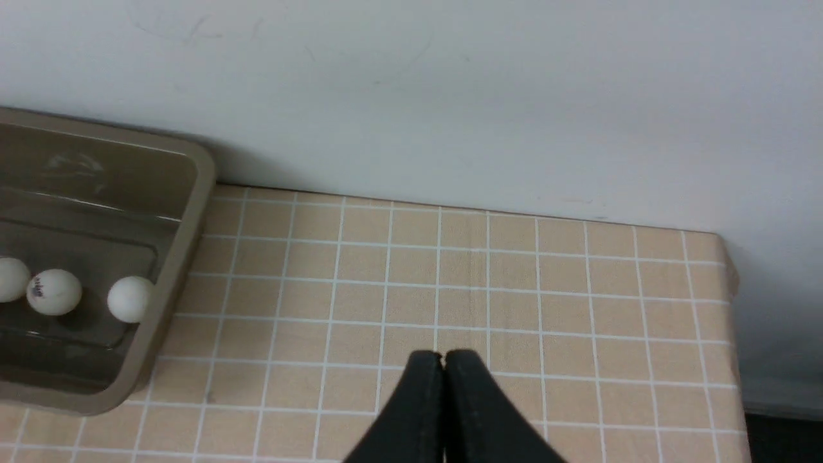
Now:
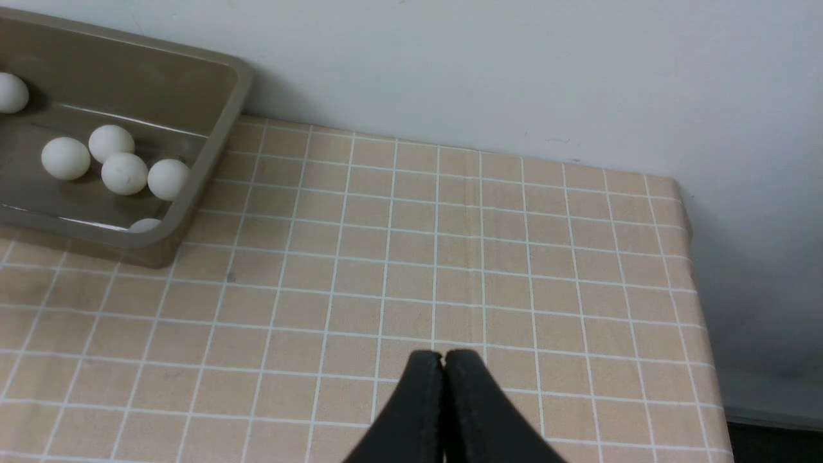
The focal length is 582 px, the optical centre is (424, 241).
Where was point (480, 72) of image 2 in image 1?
[480, 146]
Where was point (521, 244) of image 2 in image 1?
[534, 335]
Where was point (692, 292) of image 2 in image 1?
[732, 387]
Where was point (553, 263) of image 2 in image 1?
[570, 358]
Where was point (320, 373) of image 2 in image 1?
out of view
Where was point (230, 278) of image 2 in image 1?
[209, 398]
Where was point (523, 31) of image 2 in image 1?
[528, 110]
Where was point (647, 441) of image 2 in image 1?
out of view
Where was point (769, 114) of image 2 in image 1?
out of view
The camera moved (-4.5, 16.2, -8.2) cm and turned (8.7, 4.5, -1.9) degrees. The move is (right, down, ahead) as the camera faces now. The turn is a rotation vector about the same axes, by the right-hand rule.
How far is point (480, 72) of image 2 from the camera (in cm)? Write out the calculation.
Same point in image 1: (480, 146)
Lens distortion: small
Without the rotation = (480, 146) rotated by (-8.7, -4.5, 1.9) degrees = (435, 237)
Shift in y = 237 - 72 = 165 px
Pixels from centre = 237 - 241 = -4 px
Depth = (focal length * move down - pixels from centre * move ahead) / shift = (582 * 16.2 - (-4) * (-8.2)) / 165 = (9428.4 - 32.8) / 165 = 9395.6 / 165 = 56.9 cm
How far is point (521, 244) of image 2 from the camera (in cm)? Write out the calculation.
Same point in image 1: (534, 335)
Lens distortion: small
Without the rotation = (534, 335) rotated by (-8.7, -4.5, 1.9) degrees = (486, 430)
Shift in y = 430 - 244 = 186 px
Pixels from centre = 430 - 241 = 189 px
Depth = (focal length * move down - pixels from centre * move ahead) / shift = (582 * 16.2 - 189 * (-8.2)) / 186 = (9428.4 - (-1549.8)) / 186 = 10978.2 / 186 = 59.0 cm
